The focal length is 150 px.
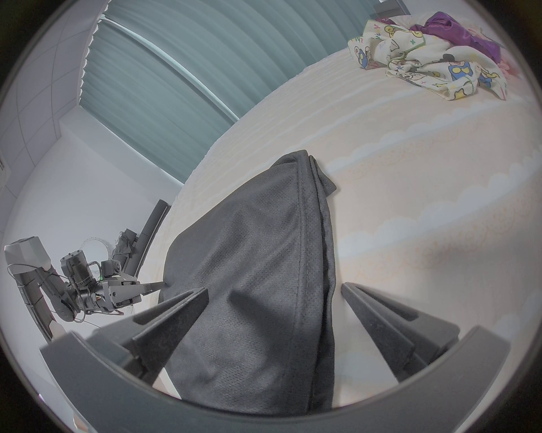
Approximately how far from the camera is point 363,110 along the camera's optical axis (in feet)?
0.450

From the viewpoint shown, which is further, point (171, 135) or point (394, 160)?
point (171, 135)

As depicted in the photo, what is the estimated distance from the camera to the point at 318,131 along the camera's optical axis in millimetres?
177

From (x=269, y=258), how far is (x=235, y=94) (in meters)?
1.622

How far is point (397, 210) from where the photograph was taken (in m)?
0.074

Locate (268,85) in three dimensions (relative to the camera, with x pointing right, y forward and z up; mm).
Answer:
(-21, 1054, 1193)

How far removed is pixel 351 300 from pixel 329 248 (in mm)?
37

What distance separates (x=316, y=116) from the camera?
206mm

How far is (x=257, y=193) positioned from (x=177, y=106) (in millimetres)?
1902

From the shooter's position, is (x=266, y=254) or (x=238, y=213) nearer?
(x=266, y=254)

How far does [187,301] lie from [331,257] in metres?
0.091

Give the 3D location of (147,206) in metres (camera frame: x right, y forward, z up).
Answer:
(-1.829, 1.785, 0.149)

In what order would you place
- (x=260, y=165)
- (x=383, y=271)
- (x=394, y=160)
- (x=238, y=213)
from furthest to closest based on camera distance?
(x=260, y=165), (x=238, y=213), (x=394, y=160), (x=383, y=271)

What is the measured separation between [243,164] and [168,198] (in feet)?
7.716

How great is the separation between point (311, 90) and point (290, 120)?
16.0 centimetres

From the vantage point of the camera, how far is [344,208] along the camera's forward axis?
10.1 centimetres

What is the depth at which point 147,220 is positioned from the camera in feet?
5.627

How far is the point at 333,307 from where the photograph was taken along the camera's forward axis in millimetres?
73

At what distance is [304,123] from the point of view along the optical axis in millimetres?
220

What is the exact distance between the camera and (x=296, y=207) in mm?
111

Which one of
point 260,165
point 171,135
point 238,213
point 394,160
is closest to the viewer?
point 394,160

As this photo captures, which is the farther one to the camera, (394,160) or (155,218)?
(155,218)

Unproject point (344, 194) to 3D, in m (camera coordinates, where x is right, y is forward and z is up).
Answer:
(0.058, 0.107, 0.018)
